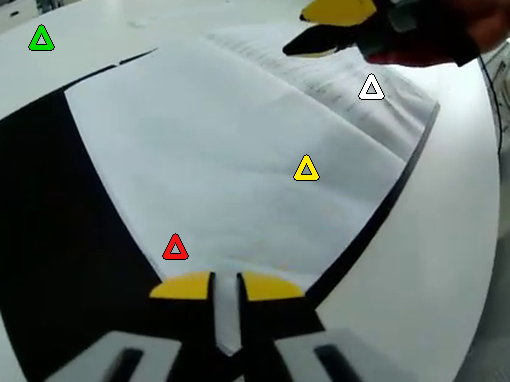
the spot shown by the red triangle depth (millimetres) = 134
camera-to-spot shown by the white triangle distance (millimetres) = 255
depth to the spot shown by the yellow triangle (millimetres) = 175
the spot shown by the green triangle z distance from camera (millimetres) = 334
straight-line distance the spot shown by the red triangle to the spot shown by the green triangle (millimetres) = 581
